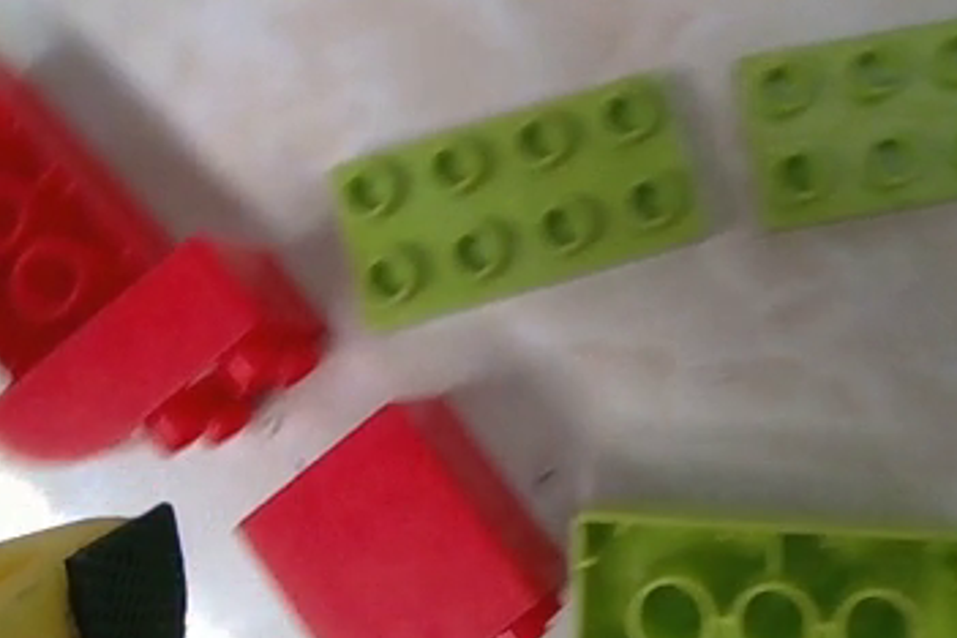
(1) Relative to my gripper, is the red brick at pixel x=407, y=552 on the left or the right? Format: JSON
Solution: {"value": "left"}
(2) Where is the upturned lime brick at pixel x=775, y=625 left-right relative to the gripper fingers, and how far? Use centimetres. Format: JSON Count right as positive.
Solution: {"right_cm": 2}
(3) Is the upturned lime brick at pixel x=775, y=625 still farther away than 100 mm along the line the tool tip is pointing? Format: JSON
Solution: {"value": false}
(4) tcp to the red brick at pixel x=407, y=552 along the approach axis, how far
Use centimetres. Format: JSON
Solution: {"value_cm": 5}
